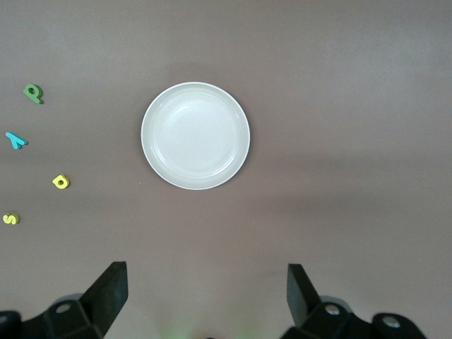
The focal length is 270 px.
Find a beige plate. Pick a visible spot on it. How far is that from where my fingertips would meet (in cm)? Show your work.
Where the fingertips would meet: at (209, 270), depth ≈ 16.4 cm
Beige plate: at (195, 136), depth ≈ 51.7 cm
Ahead = object depth - fingertip depth = 51.7 - 16.4 = 35.3 cm
Right of the fingertips ≈ -4.9 cm
Down from the fingertips ≈ -12.4 cm
Straight-line distance = √(ahead² + right² + down²) = √(35.3² + (-4.9)² + (-12.4)²) = 37.7 cm
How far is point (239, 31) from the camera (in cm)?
47.7
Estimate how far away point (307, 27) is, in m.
0.478
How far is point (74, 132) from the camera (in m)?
0.514
